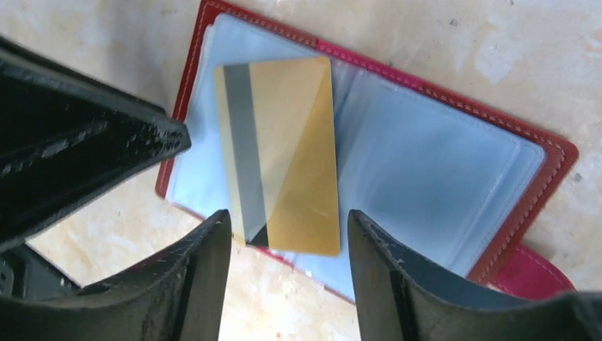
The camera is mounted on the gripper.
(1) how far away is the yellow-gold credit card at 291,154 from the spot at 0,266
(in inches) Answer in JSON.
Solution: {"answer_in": 10.1}
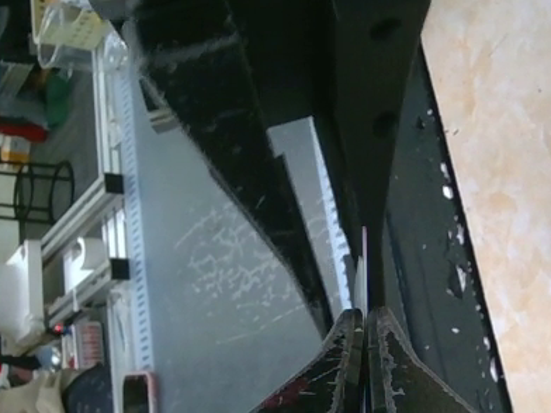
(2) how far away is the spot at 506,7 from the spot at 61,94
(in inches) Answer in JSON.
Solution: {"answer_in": 138.2}
